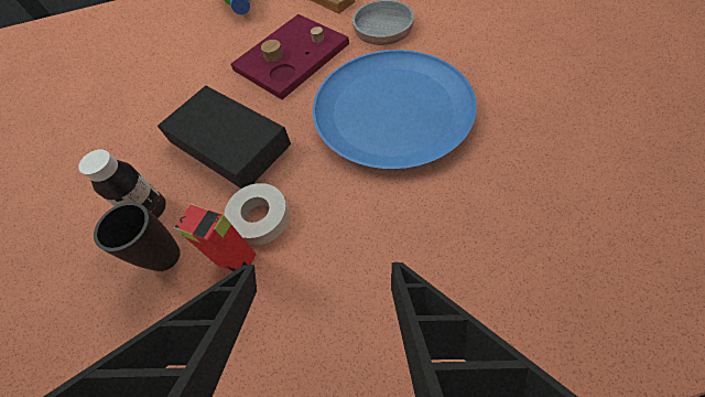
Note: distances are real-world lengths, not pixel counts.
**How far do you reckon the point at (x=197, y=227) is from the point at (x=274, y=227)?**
9.0 cm

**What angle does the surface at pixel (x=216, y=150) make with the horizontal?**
0°

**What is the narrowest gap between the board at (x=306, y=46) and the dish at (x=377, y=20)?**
1.7 cm

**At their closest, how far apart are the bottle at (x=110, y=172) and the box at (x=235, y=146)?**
6.1 cm

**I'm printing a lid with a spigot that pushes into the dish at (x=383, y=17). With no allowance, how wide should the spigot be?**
8.7 cm

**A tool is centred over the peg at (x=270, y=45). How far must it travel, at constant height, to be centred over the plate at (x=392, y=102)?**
20.6 cm

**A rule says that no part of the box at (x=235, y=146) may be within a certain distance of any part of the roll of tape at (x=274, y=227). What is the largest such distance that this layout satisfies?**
0.8 cm

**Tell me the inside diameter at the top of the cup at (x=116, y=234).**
4.4 cm

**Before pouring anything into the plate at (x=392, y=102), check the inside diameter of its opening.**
20.1 cm

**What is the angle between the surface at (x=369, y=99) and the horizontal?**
0°

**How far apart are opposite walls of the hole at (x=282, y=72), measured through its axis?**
3.7 cm

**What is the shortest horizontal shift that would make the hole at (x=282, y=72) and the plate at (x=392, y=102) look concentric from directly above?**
17.1 cm

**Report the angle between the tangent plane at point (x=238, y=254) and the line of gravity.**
0°

